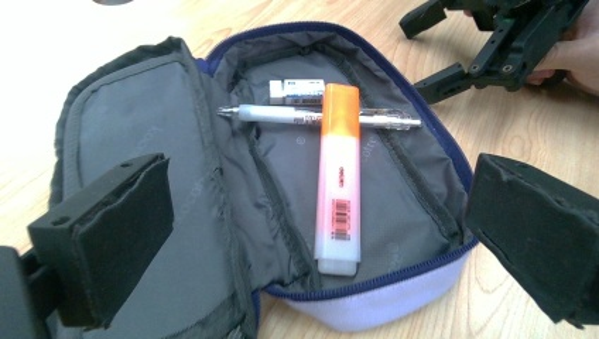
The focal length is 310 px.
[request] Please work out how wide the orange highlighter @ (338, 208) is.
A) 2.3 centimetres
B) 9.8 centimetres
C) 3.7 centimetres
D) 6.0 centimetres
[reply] A
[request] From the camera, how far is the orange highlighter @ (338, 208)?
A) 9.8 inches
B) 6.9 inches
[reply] B
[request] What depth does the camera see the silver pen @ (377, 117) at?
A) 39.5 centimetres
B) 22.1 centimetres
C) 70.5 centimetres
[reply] B
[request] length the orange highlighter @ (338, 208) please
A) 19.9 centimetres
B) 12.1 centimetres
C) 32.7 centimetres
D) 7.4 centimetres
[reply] B
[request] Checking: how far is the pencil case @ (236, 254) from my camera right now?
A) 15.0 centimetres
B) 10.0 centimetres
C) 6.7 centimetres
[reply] A
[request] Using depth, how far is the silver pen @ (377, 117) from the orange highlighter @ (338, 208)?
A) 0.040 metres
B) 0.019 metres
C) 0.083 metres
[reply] C
